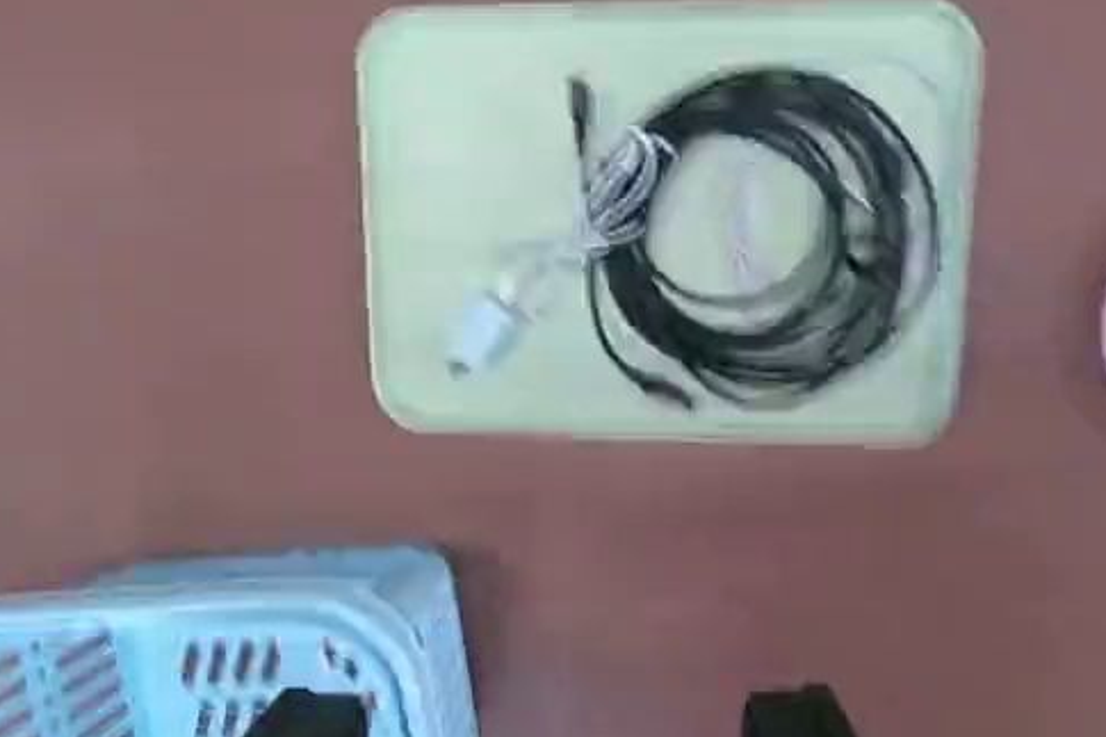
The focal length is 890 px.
With the gripper opened to 480mm, will the green tray at 429,190 fit between the fingers?
yes

Could you check which is nearer to the camera, the green tray at 429,190 or the blue basket at 156,715? Answer in a sentence.
The green tray is in front.

Work out how far the charger at 491,327 is from the camera's viewpoint. (in millimetres) A rough figure will do. Tell me briefly.
About 585mm.

Estimate the physical length of the green tray at 429,190 from the picture. (in millimetres) A rough figure will do. Tell me briefly.
Roughly 385mm at its longest.

